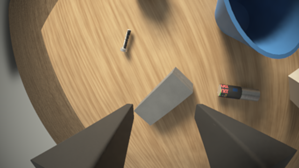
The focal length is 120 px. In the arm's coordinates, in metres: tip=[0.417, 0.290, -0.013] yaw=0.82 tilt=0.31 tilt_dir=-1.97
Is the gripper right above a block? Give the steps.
Block: at (165, 96)
Going straight down, the gripper lands at: (172, 92)
Gap right in the image ~ -0.010 m
Gap up in the image ~ -0.009 m
Image right, in the arm's axes = (cos(yaw), sin(yaw)) = (cos(0.82), sin(0.82)) = (0.682, 0.731)
Image up, in the arm's axes = (-sin(yaw), cos(yaw)) = (-0.731, 0.682)
Move = gap right * image right + gap up * image up = -0.010 * (0.682, 0.731) + (-0.009) * (-0.731, 0.682) = (0.000, -0.013) m
Goal = tip + move = (0.417, 0.290) + (0.000, -0.013) = (0.417, 0.277) m
Distance to move = sqrt(0.000**2 + (-0.013)**2) = 0.013 m
Lined up (within 0.02 m)? 0.013 < 0.02, so yes
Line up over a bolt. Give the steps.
Bolt: at (126, 41)
Going straight down, the gripper lands at: (172, 92)
Gap right in the image ~ -0.075 m
Gap up in the image ~ 0.060 m
Image right, in the arm's axes = (cos(yaw), sin(yaw)) = (cos(0.82), sin(0.82)) = (0.682, 0.731)
Image up, in the arm's axes = (-sin(yaw), cos(yaw)) = (-0.731, 0.682)
Move = gap right * image right + gap up * image up = -0.075 * (0.682, 0.731) + 0.060 * (-0.731, 0.682) = (-0.095, -0.014) m
Goal = tip + move = (0.417, 0.290) + (-0.095, -0.014) = (0.322, 0.276) m
Distance to move = sqrt((-0.095)**2 + (-0.014)**2) = 0.096 m
Lined up before the move (within 0.02 m)? 0.096 >= 0.02, so no
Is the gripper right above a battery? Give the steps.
Battery: at (238, 93)
Going straight down, the gripper lands at: (172, 92)
Gap right in the image ~ 0.090 m
Gap up in the image ~ 0.005 m
Image right, in the arm's axes = (cos(yaw), sin(yaw)) = (cos(0.82), sin(0.82)) = (0.682, 0.731)
Image up, in the arm's axes = (-sin(yaw), cos(yaw)) = (-0.731, 0.682)
Move = gap right * image right + gap up * image up = 0.090 * (0.682, 0.731) + 0.005 * (-0.731, 0.682) = (0.058, 0.069) m
Goal = tip + move = (0.417, 0.290) + (0.058, 0.069) = (0.475, 0.359) m
Distance to move = sqrt(0.058**2 + 0.069**2) = 0.090 m
Lined up (within 0.02 m)? 0.090 >= 0.02, so no
